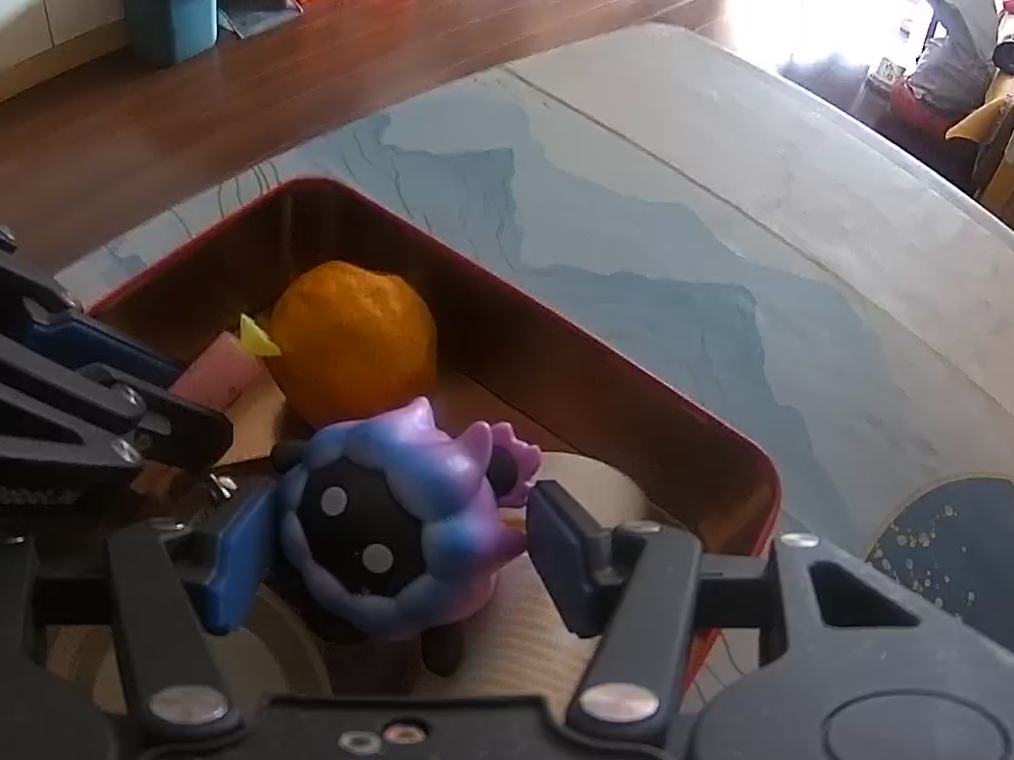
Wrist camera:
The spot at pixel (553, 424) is 0.019 m above the table.
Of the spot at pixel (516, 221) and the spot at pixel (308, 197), the spot at pixel (516, 221) is lower.
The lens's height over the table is 0.215 m.
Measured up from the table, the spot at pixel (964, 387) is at 0.000 m.
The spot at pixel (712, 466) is 0.047 m above the table.
